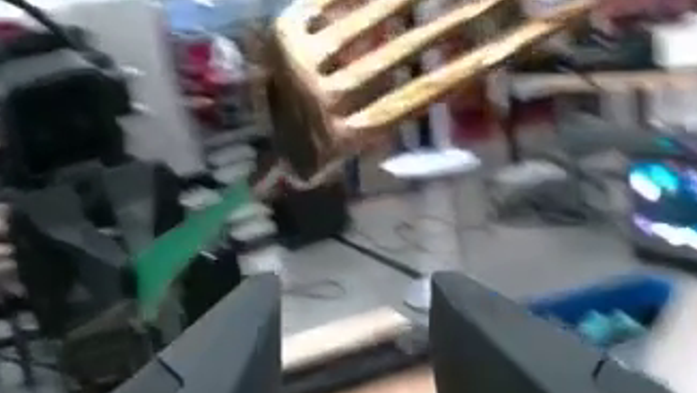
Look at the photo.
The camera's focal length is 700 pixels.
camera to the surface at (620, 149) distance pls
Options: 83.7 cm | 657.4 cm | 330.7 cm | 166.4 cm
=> 330.7 cm
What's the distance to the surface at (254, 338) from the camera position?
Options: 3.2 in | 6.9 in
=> 3.2 in
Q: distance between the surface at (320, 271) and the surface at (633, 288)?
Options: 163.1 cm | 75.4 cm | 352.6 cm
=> 163.1 cm
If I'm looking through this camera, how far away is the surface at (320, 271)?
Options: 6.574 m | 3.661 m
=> 3.661 m
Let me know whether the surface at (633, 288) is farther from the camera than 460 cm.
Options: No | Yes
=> No
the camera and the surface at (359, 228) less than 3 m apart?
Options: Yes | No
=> No
